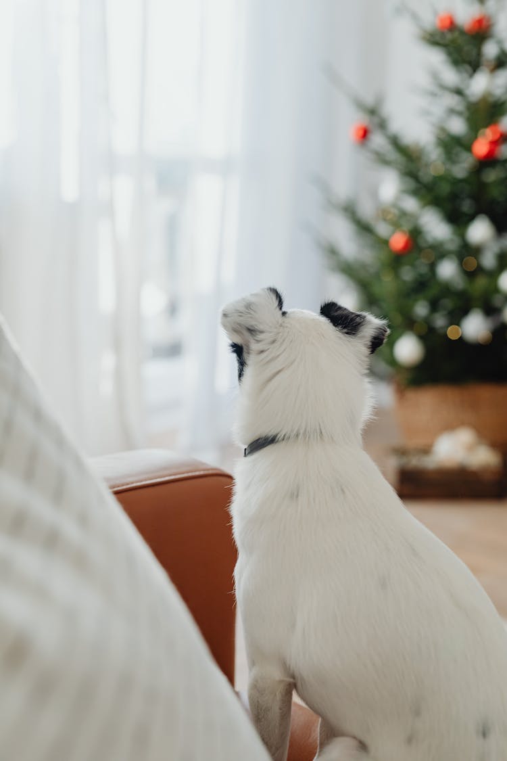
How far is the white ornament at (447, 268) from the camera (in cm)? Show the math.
Endpoints: (435, 269), (459, 269)
Real size ≈ 9.6 cm
Size in pixels = 459 - 435 = 24 px
Focal length ≈ 800 px
Distance = focal length * real size / size in pixels = 800 * 9.6 / 24 = 320.0 cm
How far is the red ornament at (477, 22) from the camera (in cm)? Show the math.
Endpoints: (464, 25), (491, 25)
Real size ≈ 9.9 cm
Size in pixels = 491 - 464 = 27 px
Distance = focal length * real size / size in pixels = 800 * 9.9 / 27 = 293.3 cm
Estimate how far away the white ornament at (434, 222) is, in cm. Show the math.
Endpoints: (422, 209), (450, 240)
Real size ≈ 16.9 cm
Size in pixels = sqrt((450 - 422)^2 + (240 - 209)^2) = 42 px
Distance = focal length * real size / size in pixels = 800 * 16.9 / 42 = 321.9 cm
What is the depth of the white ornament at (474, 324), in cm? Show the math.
Endpoints: (476, 309), (476, 343)
Real size ≈ 12.9 cm
Size in pixels = 343 - 309 = 34 px
Distance = focal length * real size / size in pixels = 800 * 12.9 / 34 = 303.5 cm
